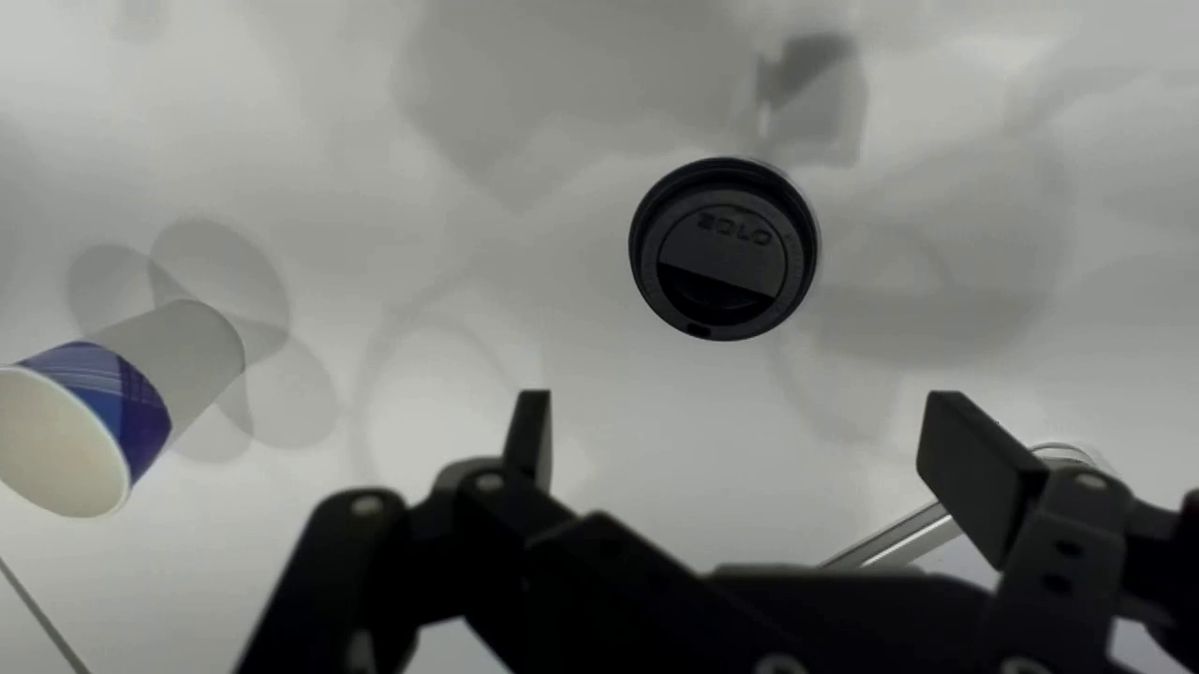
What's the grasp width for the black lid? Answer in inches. Around 3.1 inches, I'd say.
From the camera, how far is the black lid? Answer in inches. The camera is 11.2 inches from the black lid.
